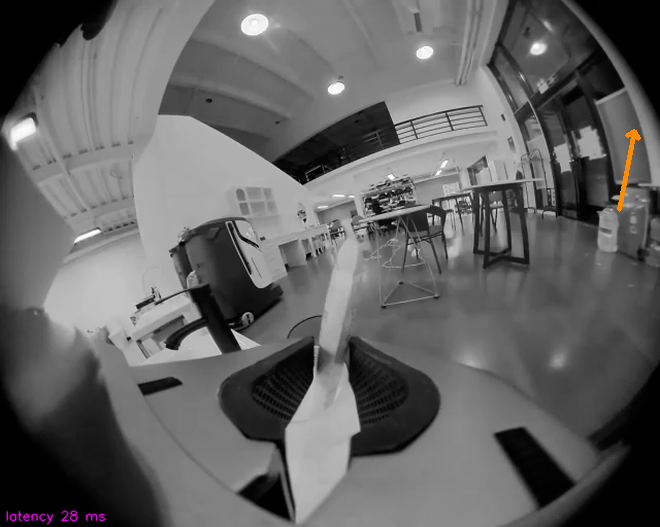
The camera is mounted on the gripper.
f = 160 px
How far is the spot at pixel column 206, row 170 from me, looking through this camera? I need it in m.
The spot at pixel column 206, row 170 sits about 2.08 m away.
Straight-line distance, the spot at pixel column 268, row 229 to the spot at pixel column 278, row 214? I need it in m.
About 0.44 m apart.
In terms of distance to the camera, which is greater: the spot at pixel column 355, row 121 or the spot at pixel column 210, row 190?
The spot at pixel column 355, row 121 is the more distant one.
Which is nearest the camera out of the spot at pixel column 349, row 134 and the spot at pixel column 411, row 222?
The spot at pixel column 411, row 222, I think.
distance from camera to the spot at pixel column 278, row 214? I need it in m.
I'd say 3.32 m.
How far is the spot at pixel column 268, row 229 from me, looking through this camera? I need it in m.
Looks like 3.11 m.
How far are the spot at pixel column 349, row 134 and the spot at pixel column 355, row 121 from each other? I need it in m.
roughly 0.71 m
